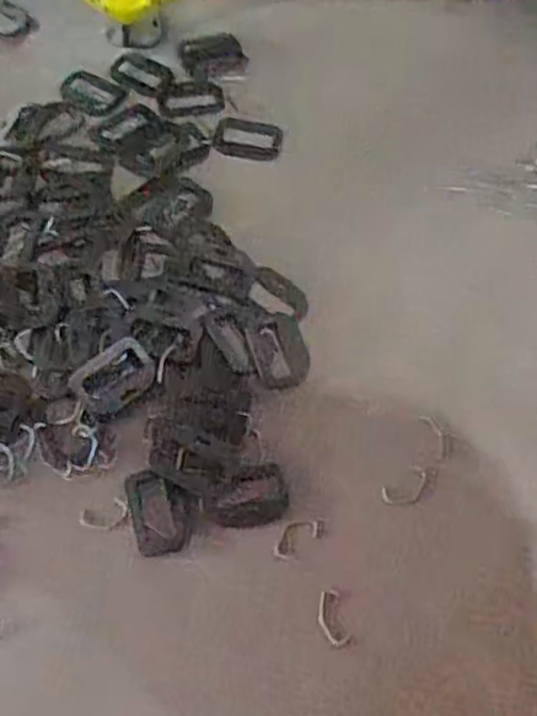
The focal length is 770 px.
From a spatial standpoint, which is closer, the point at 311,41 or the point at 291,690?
the point at 291,690

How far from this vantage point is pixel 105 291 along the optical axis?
605 millimetres

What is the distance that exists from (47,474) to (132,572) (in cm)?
9.2

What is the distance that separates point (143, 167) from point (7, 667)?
41.0 cm

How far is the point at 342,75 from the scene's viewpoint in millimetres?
843

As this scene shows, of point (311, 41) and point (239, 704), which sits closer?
point (239, 704)

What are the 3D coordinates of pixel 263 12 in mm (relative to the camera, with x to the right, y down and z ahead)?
(-6, -350, 775)

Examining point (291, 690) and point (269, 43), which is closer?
point (291, 690)

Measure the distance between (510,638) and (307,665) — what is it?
137mm

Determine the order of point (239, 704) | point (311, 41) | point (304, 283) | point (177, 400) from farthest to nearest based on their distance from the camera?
point (311, 41)
point (304, 283)
point (177, 400)
point (239, 704)

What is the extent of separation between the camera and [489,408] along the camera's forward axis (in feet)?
1.954

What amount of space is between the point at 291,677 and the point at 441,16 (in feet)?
2.147

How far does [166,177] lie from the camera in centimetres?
66.7

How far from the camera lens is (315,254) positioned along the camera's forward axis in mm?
647

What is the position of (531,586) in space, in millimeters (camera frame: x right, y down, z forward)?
(181, 158, 540)

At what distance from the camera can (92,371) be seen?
572 millimetres

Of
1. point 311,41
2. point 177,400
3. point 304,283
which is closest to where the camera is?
point 177,400

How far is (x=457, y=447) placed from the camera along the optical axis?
0.584 m

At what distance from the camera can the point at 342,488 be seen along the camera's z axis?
1.838ft

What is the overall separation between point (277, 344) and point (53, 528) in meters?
0.215

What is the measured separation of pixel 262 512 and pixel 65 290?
0.764ft

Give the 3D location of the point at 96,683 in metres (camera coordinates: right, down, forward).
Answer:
(-0.110, 0.208, 0.491)

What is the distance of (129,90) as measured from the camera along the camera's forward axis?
70.2 cm
